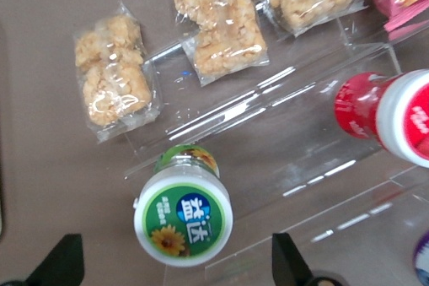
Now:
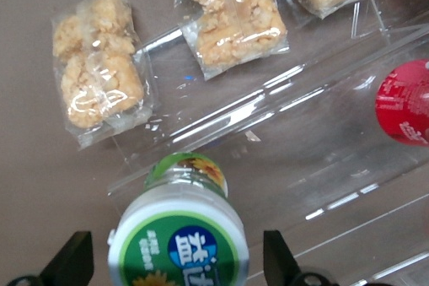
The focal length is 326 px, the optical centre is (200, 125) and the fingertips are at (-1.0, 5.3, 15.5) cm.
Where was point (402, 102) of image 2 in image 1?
[350, 106]
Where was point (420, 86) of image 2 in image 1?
[362, 94]
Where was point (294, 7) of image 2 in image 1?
[275, 25]
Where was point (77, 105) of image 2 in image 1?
[97, 107]
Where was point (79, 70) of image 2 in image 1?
[98, 78]
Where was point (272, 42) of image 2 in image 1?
[255, 56]
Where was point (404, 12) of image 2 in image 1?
[366, 29]
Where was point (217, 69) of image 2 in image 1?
[211, 77]
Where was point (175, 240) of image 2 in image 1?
[181, 203]
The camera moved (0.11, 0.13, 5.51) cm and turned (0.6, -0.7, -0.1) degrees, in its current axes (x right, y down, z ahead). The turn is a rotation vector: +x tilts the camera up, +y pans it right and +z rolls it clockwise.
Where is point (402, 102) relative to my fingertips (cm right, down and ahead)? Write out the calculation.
In image 1: (350, 106)
Lens distortion: small
Corrected for the turn = (350, 106) rotated by (-0.6, 0.7, 0.1) degrees = (355, 110)
Shift in x = 355 - 402 = -47 px
Pixels from centre = 355 - 200 = 155 px
Depth = (focal length × move right - pixels from centre × move ahead) / shift = (326 × 0.11 - 155 × 5.51) / (-47) = (35.86 - 854.05) / (-47) = -818.19 / (-47) = 17.4 cm
Right of the camera = (x - centre x) × depth / focal length = (402 - 200) × 17.4 / 326 = 10.8 cm
Down from the camera = (y - centre y) × depth / focal length = (102 - 125) × 17.4 / 326 = -1.2 cm
Offset = (right, down, depth) - fingertips = (10.8, -1.2, 17.4) - (-1.0, 5.3, 15.5) = (11.8, -6.5, 1.9) cm
Between the fingers? no
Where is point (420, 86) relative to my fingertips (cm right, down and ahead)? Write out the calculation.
In image 1: (362, 94)
Lens distortion: small
Corrected for the turn = (362, 94) rotated by (-0.6, 0.7, 0.1) degrees = (367, 98)
Shift in x = 367 - 420 = -53 px
Pixels from centre = 367 - 200 = 167 px
Depth = (focal length × move right - pixels from centre × move ahead) / shift = (326 × 0.11 - 167 × 5.51) / (-53) = (35.86 - 920.17) / (-53) = -884.31 / (-53) = 16.7 cm
Right of the camera = (x - centre x) × depth / focal length = (420 - 200) × 16.7 / 326 = 11.3 cm
Down from the camera = (y - centre y) × depth / focal length = (86 - 125) × 16.7 / 326 = -2.0 cm
Offset = (right, down, depth) - fingertips = (11.3, -2.0, 16.7) - (-1.0, 5.3, 15.5) = (12.3, -7.3, 1.2) cm
Between the fingers? no
